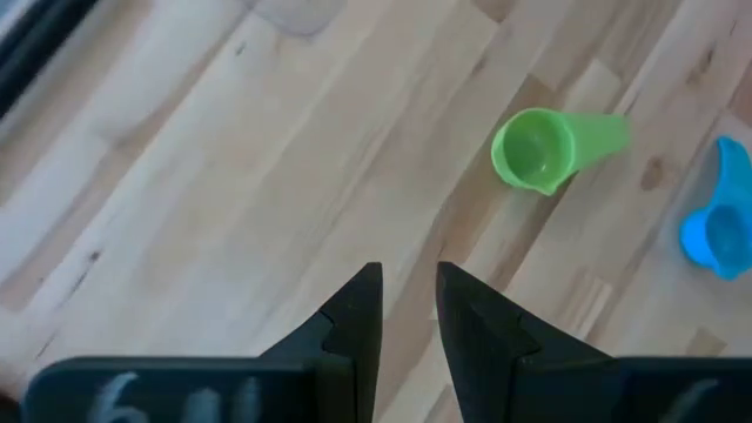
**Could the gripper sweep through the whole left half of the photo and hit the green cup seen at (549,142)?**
no

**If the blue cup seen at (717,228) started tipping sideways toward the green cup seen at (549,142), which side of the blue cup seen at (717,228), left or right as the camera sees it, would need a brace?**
left

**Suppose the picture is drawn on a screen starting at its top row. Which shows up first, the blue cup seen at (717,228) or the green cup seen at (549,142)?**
the green cup

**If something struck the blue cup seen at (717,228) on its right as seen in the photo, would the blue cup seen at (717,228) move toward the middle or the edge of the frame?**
the middle

